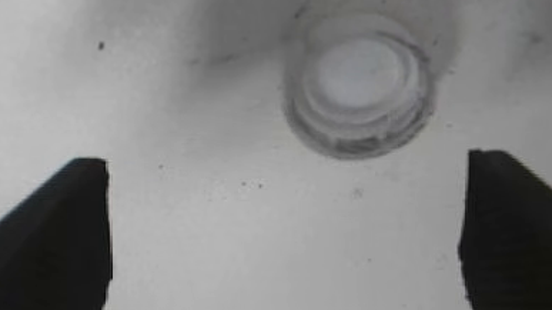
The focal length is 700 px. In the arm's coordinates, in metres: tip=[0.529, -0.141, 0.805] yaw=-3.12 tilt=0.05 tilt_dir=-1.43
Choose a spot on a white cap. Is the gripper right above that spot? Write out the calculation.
White cap: pixel (360, 86)
Going straight down, the gripper lands at: (290, 129)
Gap right in the picture ~ 0.014 m
Gap up in the picture ~ 0.010 m
Picture right, in the arm's axes = (cos(yaw), sin(yaw)) = (cos(-3.12), sin(-3.12)) = (-1.000, -0.022)
Picture up, in the arm's axes = (-sin(yaw), cos(yaw)) = (0.022, -1.000)
Move = gap right * picture right + gap up * picture up = 0.014 * (-1.000, -0.022) + 0.010 * (0.022, -1.000) = (-0.014, -0.010) m
Goal = tip + move = (0.529, -0.141) + (-0.014, -0.010) = (0.515, -0.151) m
Length of the move = sqrt((-0.014)**2 + (-0.010)**2) = 0.017 m
Lined up (within 0.02 m)? 0.017 < 0.02, so yes
